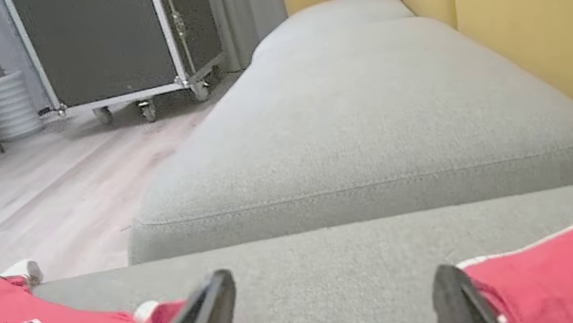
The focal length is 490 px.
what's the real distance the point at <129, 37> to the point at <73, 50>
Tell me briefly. Somewhere around 29 centimetres.
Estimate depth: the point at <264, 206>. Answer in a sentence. I'd say 52 centimetres.
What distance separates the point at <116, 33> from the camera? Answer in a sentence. I'd say 253 centimetres.
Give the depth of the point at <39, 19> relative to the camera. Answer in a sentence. It's 254 centimetres away.
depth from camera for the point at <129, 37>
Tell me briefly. 253 centimetres.
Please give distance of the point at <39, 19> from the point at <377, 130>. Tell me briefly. Somewhere around 243 centimetres.
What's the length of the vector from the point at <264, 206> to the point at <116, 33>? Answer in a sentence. That's roughly 225 centimetres.
